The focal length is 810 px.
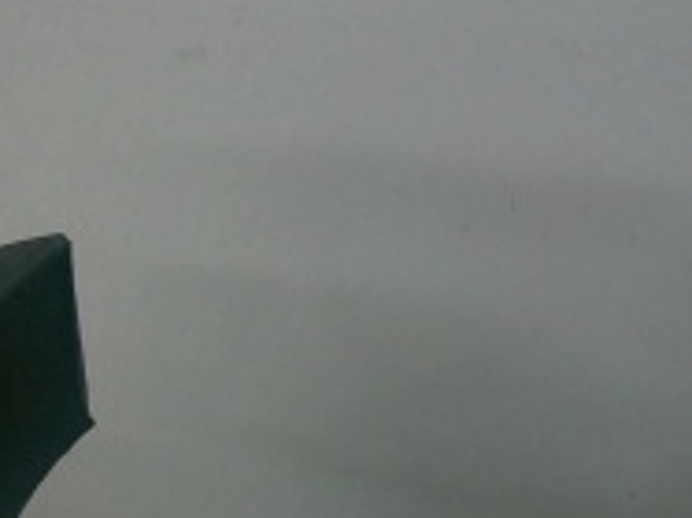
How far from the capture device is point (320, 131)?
6.14 inches

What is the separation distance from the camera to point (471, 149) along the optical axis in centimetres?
14.8

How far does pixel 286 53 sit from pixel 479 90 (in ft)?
0.136

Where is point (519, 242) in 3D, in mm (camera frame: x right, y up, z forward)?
(30, 3, 138)

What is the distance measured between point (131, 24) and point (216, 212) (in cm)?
5.6

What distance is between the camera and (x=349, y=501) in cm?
12.5

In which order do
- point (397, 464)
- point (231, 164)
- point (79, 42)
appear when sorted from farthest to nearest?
point (79, 42) > point (231, 164) > point (397, 464)

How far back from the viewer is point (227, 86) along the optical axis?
165mm

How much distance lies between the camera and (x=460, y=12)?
0.163 meters

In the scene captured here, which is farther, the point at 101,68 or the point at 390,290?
the point at 101,68

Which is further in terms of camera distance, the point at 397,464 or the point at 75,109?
the point at 75,109

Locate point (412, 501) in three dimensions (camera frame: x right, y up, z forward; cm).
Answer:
(1.0, -3.6, 12.3)

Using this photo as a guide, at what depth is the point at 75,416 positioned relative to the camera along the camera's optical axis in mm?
92

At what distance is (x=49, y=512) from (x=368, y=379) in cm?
5.5

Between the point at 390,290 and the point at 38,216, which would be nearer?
the point at 390,290

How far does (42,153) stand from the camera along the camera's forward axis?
0.545 feet

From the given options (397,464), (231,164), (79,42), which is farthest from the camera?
(79,42)

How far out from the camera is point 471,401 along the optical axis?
0.128 m

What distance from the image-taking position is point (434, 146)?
15.0cm

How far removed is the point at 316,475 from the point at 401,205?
49 mm

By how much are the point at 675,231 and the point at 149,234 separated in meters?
0.094

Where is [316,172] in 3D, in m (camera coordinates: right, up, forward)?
(-0.005, 0.017, 0.152)
